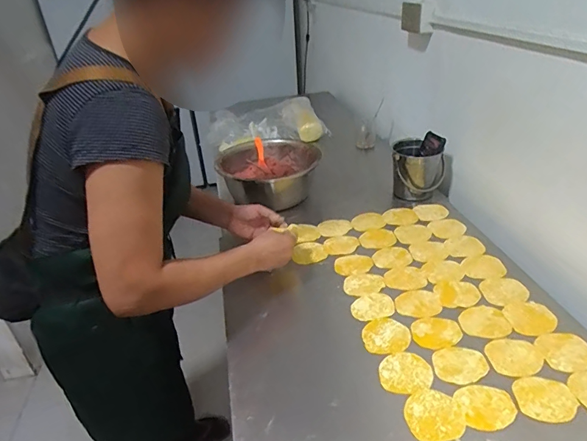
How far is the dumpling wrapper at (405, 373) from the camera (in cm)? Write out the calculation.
Opposite edges: (378, 373), (433, 373)
True size ≈ 8.8 cm
Size in pixels = 433 − 378 = 55 px
Focal length ≈ 420 px
Distance from the camera = focal length × true size ÷ size in pixels = 420 × 8.8 ÷ 55 = 67.2 cm
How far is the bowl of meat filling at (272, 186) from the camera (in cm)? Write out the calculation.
Opposite edges: (215, 160), (320, 160)
True size ≈ 29.8 cm
Size in pixels = 320 − 215 = 105 px
Distance from the camera = focal length × true size ÷ size in pixels = 420 × 29.8 ÷ 105 = 119.2 cm
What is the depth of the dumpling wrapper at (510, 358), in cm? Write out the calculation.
Opposite edges: (484, 353), (544, 360)
True size ≈ 9.7 cm
Size in pixels = √((544 − 484)² + (360 − 353)²) = 60 px
Distance from the camera = focal length × true size ÷ size in pixels = 420 × 9.7 ÷ 60 = 67.9 cm
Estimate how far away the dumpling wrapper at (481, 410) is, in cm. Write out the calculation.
Opposite edges: (461, 408), (517, 409)
True size ≈ 8.1 cm
Size in pixels = √((517 − 461)² + (409 − 408)²) = 56 px
Distance from the camera = focal length × true size ÷ size in pixels = 420 × 8.1 ÷ 56 = 60.8 cm
